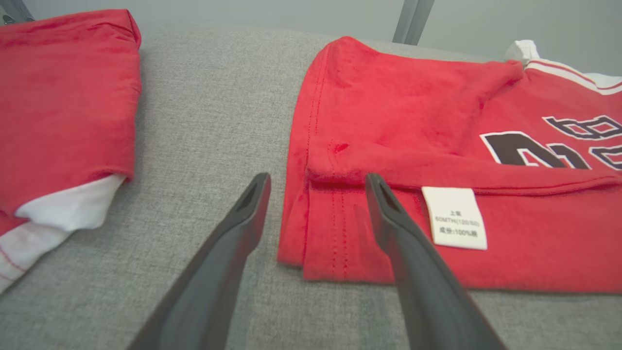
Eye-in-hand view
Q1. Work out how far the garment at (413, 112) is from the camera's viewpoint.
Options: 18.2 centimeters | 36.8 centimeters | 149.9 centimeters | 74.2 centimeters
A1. 18.2 centimeters

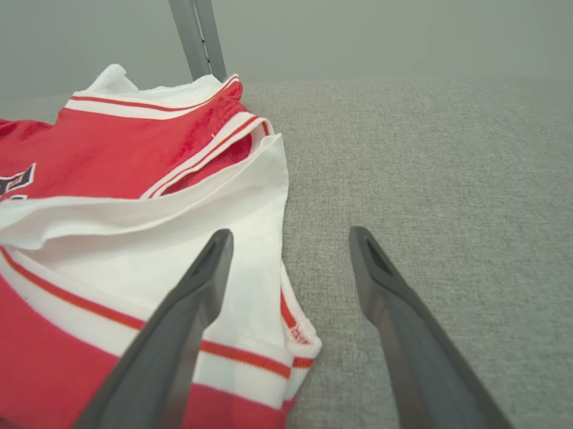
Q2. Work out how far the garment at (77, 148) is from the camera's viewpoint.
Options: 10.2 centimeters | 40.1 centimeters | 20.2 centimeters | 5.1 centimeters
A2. 20.2 centimeters

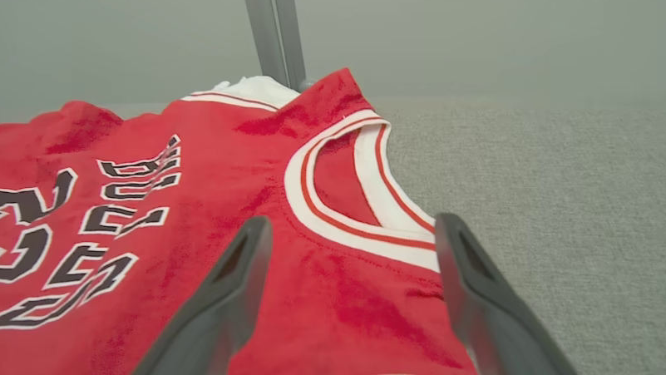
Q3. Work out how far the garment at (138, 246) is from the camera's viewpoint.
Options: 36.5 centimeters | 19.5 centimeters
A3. 19.5 centimeters

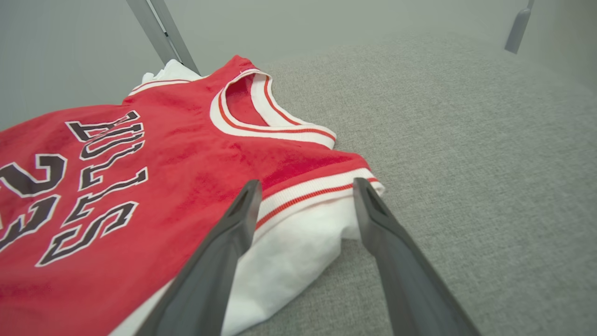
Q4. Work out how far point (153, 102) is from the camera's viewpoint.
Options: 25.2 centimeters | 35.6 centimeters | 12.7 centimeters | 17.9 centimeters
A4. 25.2 centimeters

